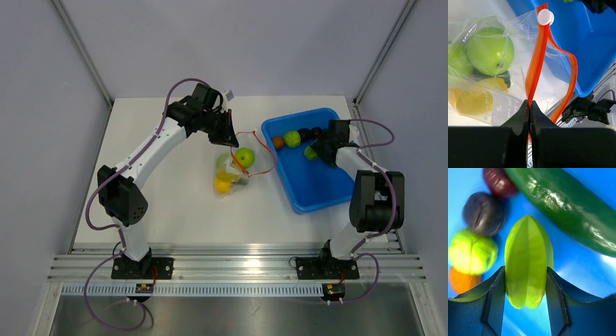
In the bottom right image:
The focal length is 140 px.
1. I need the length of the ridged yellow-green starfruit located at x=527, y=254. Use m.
0.092
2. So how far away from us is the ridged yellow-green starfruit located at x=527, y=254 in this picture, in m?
0.124
